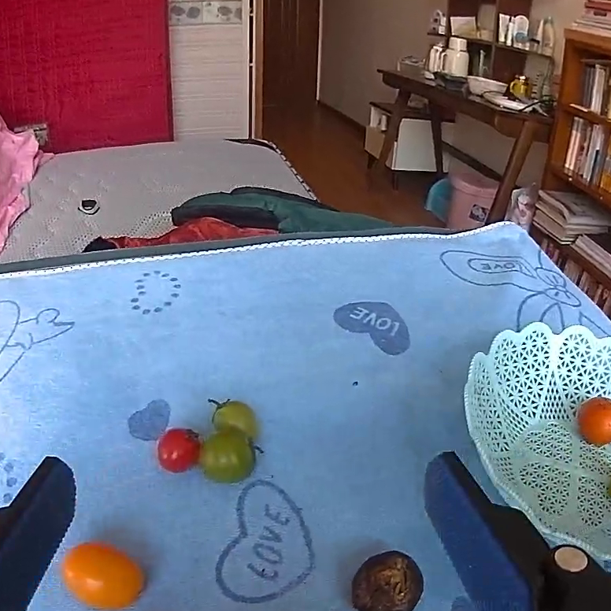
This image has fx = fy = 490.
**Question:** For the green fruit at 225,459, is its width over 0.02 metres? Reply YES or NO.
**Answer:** YES

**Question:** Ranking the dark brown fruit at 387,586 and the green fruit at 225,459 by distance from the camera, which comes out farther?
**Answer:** green fruit

